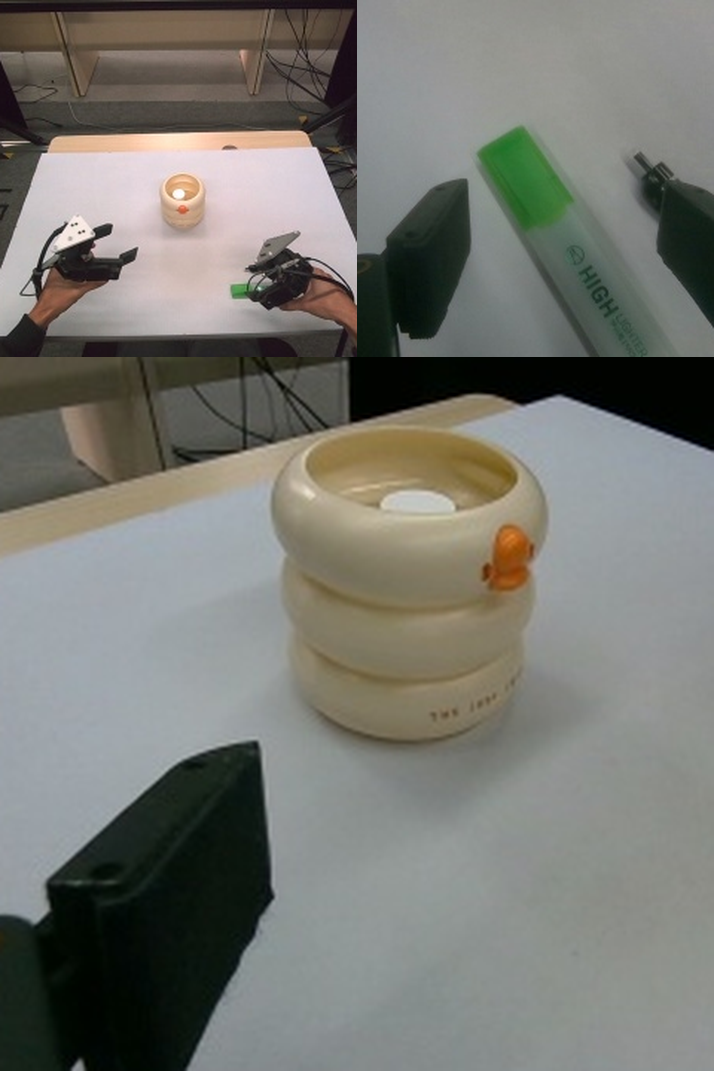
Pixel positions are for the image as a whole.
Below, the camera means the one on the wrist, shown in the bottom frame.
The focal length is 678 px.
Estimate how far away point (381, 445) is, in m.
0.275
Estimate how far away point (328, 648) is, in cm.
25.0
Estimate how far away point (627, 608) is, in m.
0.373
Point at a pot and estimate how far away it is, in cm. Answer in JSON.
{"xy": [409, 576], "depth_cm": 22.1}
